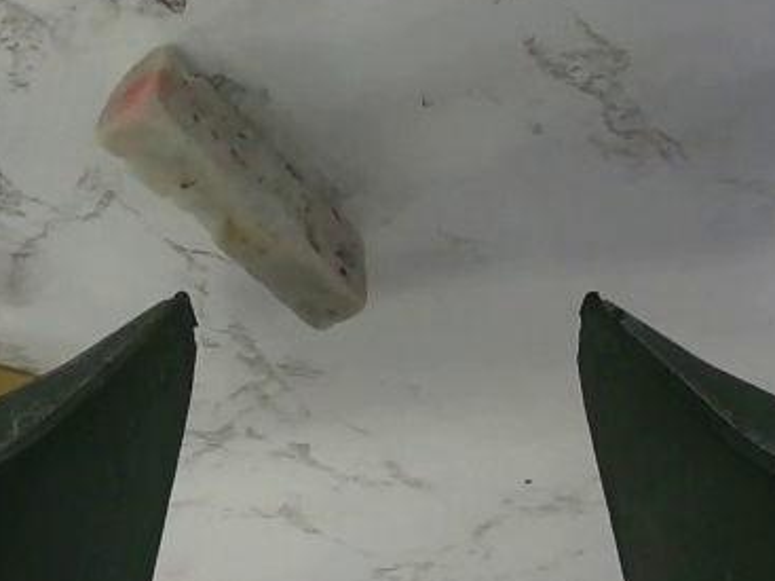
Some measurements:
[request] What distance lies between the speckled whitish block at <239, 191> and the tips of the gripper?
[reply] 3.7 centimeters
